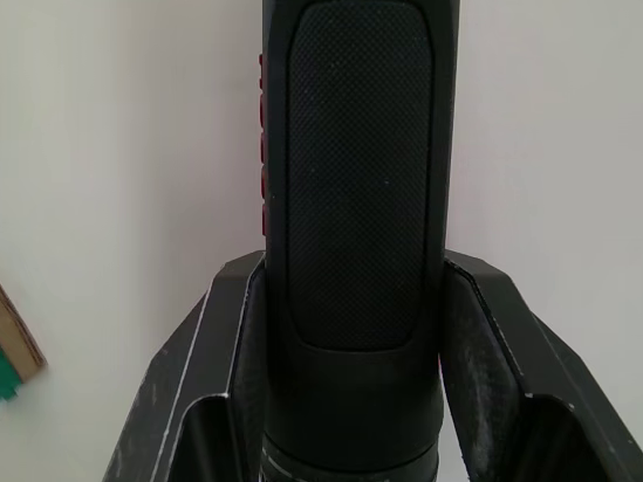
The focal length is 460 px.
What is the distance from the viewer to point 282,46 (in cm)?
7.1

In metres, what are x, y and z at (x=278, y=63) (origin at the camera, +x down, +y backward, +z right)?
(-0.028, -0.072, -0.007)

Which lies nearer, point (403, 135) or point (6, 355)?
point (403, 135)

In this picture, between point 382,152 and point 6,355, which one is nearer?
point 382,152

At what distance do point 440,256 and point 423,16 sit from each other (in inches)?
1.54

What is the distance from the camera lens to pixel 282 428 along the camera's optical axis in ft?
0.280

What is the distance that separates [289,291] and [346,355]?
0.57 inches

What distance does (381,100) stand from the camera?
0.228 ft

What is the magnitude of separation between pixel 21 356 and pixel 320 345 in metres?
0.129

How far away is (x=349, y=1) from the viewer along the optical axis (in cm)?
6.6

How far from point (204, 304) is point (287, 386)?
0.076ft

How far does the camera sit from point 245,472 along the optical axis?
6.6cm

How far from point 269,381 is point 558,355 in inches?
1.92

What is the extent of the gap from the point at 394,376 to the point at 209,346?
33mm

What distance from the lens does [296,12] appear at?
0.224 ft

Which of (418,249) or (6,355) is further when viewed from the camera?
(6,355)

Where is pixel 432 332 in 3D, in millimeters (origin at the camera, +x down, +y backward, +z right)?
(16, -82, 20)

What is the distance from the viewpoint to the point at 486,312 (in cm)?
6.8

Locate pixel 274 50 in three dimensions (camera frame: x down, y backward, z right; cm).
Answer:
(-3.0, -7.2, -0.7)

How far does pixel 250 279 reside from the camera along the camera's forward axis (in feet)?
0.256

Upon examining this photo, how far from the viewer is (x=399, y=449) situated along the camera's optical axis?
3.28 inches
